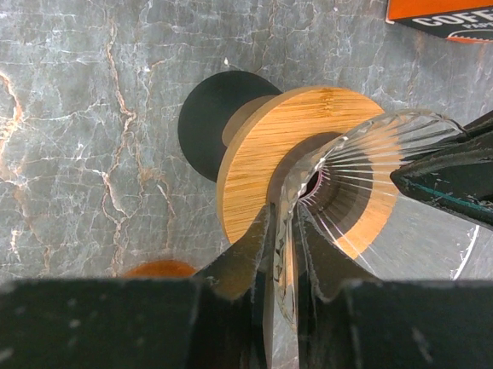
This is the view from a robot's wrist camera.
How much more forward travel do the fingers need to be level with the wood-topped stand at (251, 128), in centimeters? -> 2.9 centimeters
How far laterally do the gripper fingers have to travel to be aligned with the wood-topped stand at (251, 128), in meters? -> 0.014 meters left
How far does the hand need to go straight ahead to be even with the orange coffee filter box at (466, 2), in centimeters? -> 17.7 centimeters
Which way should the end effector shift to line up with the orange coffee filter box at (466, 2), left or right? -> Right
